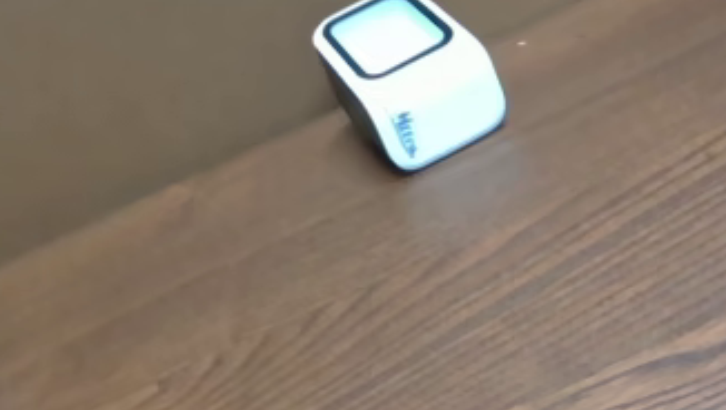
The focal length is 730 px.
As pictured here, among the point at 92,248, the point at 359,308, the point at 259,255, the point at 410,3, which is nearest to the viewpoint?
the point at 359,308

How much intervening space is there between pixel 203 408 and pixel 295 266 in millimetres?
112

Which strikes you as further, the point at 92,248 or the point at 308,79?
the point at 308,79

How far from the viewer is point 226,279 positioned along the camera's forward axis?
46.6cm

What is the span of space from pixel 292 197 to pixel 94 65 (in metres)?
0.211

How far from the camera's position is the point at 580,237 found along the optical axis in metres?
0.382

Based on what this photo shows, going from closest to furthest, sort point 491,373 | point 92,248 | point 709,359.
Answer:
point 709,359 → point 491,373 → point 92,248

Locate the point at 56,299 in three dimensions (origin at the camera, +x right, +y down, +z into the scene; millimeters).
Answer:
(-230, 71, 525)

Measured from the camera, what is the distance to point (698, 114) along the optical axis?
0.435m

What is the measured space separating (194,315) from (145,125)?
0.237m

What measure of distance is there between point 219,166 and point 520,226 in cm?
30.4

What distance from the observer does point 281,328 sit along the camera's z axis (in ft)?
1.328

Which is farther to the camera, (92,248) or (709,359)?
(92,248)

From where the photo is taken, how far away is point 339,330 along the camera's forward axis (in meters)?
0.386

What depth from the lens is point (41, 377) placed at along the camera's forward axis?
1.460ft

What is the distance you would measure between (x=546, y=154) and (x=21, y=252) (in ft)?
1.573

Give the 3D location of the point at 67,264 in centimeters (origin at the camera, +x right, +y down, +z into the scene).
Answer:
(-23.9, 4.8, 56.9)

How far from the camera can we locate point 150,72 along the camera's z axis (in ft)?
1.953

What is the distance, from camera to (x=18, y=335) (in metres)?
0.501

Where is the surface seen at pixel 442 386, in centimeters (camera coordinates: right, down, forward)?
(3.5, 8.1, 33.0)

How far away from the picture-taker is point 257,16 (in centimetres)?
59.2

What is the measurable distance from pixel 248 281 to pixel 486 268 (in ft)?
0.505

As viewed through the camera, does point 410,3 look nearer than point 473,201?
No
